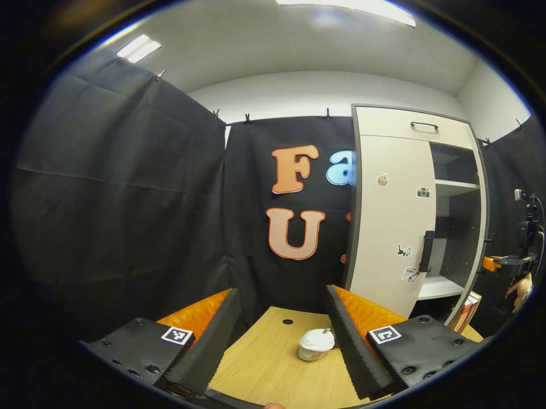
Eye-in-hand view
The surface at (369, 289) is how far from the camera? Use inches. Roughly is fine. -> 19
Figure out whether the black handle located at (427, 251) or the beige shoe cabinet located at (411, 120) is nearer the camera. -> black handle
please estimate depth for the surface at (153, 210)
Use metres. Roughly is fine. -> 0.63
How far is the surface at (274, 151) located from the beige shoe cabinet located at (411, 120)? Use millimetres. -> 849
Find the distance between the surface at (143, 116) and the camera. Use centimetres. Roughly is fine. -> 52
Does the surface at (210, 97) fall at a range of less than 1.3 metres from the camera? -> no
